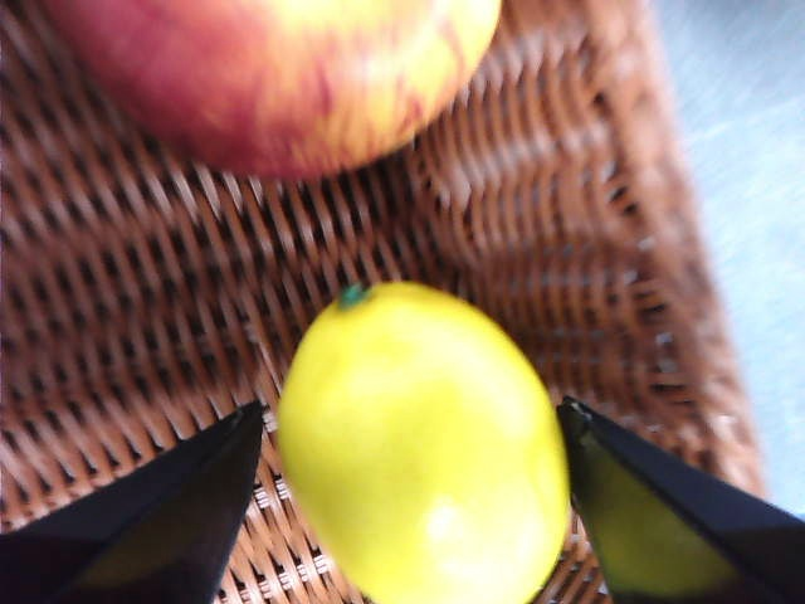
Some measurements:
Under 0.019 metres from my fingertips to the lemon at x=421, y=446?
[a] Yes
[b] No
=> [b] No
